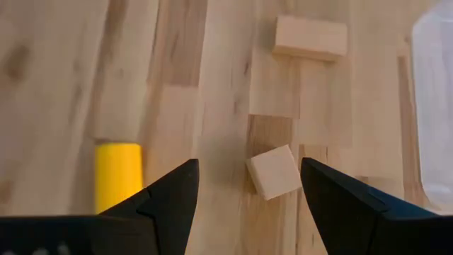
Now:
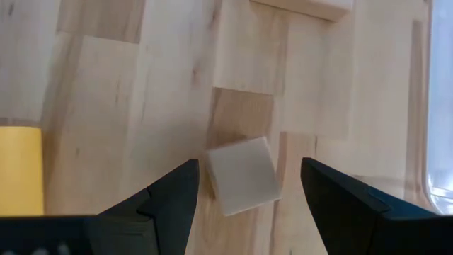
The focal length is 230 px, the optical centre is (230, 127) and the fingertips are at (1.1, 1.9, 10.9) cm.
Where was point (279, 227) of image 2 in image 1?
[303, 208]
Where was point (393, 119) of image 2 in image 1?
[389, 131]
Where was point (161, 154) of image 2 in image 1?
[215, 162]
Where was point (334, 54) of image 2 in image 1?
[336, 86]
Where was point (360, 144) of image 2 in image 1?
[363, 151]
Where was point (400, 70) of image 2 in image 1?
[390, 94]
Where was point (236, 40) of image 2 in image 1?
[263, 80]
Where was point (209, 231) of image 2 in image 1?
[250, 215]
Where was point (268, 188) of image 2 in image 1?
[292, 181]
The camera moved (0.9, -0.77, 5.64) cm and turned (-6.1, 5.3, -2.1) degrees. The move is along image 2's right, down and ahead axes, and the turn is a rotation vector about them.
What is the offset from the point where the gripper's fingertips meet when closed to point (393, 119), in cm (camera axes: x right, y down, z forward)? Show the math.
Match in image 1: (389, 131)
Lens distortion: small
Without the rotation = (389, 131) rotated by (6.1, -5.3, 2.1) degrees = (360, 112)
Shift in x = 360 − 393 = -33 px
Pixels from centre = 360 − 230 = 130 px
Depth = (focal length × move right − pixels from centre × move ahead) ÷ shift = (230 × 0.9 − 130 × 5.64) ÷ (-33) = (207 − 733.2) ÷ (-33) = -526.2 ÷ (-33) = 15.9 cm
Right of the camera ≈ 11.5 cm
Down from the camera ≈ -0.6 cm
From the fingertips = (right, down, depth) − fingertips = (11.5, -0.6, 15.9) − (1.1, 1.9, 10.9) = (10.4, -2.5, 5.0) cm
Between the fingers? no
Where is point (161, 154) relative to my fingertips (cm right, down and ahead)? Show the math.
Match in image 1: (215, 162)
Lens distortion: small
Without the rotation = (215, 162) rotated by (6.1, -5.3, 2.1) degrees = (193, 137)
Shift in x = 193 − 161 = 32 px
Pixels from centre = 193 − 230 = -37 px
Depth = (focal length × move right − pixels from centre × move ahead) ÷ shift = (230 × 0.9 − (-37) × 5.64) ÷ 32 = (207 − (-208.68)) ÷ 32 = 415.68 ÷ 32 = 13.0 cm
Right of the camera = (x − centre x) × depth ÷ focal length = (161 − 230) × 13.0 ÷ 230 = -3.9 cm
Down from the camera = (y − centre y) × depth ÷ focal length = (154 − 127) × 13.0 ÷ 230 = 1.5 cm
From the fingertips = (right, down, depth) − fingertips = (-3.9, 1.5, 13.0) − (1.1, 1.9, 10.9) = (-5.0, -0.4, 2.1) cm
Between the fingers? no
